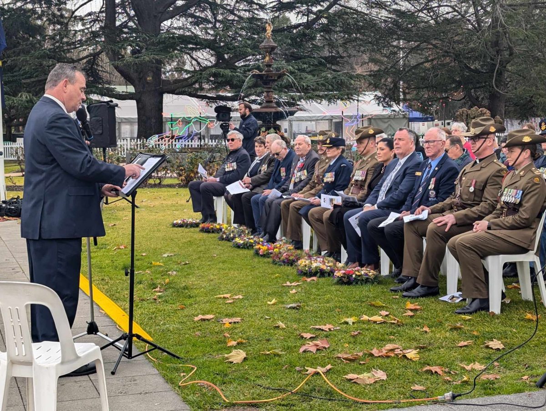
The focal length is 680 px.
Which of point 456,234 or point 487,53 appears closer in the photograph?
point 456,234

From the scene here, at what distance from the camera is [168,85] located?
98.3 ft

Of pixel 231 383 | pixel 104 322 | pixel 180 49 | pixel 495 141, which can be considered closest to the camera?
pixel 231 383

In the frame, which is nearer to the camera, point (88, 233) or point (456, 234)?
point (88, 233)

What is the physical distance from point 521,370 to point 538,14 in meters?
27.9

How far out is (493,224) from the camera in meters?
6.57

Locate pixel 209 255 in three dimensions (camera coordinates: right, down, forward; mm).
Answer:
(-953, 748, 10273)

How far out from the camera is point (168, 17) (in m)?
29.4

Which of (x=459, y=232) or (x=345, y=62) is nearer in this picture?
(x=459, y=232)

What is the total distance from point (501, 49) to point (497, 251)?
2534 cm

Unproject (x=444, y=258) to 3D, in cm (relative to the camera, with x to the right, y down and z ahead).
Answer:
(208, 65, 827)

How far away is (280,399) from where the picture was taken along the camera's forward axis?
4359 mm

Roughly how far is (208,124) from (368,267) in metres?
24.9

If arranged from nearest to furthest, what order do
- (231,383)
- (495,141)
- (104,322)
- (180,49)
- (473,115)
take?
(231,383), (104,322), (495,141), (473,115), (180,49)

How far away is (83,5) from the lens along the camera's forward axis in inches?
1172

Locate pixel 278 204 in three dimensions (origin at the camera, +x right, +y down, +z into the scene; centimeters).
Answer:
(8, -1, 1092)

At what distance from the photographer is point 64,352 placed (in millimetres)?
3465

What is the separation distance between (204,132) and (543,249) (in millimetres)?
29856

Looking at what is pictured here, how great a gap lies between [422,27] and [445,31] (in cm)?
113

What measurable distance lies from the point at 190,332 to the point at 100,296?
6.50 ft

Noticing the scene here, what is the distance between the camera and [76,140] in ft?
15.8

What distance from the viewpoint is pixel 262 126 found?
17.7 meters

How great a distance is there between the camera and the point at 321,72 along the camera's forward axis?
92.4 ft
